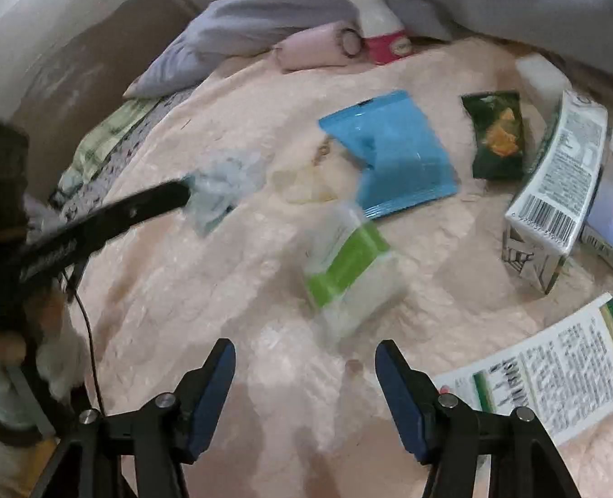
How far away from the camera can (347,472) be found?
105 mm

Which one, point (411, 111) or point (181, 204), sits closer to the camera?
point (181, 204)

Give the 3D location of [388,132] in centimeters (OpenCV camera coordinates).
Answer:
(6.0, -8.6, 18.7)

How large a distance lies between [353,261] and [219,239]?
0.475 feet

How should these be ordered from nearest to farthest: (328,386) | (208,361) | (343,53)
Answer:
(208,361), (328,386), (343,53)

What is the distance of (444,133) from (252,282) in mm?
187

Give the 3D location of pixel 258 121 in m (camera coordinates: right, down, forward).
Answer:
(-0.059, -0.161, 0.322)

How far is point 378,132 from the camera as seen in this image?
0.192 meters

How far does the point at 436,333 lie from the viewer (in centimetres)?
12.7

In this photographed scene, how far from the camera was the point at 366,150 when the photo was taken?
19.7 cm

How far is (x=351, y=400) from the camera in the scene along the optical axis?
0.420 ft

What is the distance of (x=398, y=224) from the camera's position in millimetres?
171

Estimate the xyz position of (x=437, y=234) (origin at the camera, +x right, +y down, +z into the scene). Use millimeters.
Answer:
(77, -9, 154)

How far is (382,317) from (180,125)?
0.543 m

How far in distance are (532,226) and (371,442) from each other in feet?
0.400

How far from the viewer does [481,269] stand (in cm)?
13.0

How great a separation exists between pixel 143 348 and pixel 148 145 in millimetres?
508

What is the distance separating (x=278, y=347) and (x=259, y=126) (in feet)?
0.850

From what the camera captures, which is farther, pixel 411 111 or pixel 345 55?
pixel 345 55

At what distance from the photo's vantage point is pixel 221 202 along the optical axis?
0.504 ft

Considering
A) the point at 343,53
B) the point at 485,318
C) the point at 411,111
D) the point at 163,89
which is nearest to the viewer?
the point at 485,318

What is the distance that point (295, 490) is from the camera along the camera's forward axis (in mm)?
108

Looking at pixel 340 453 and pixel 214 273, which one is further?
pixel 214 273
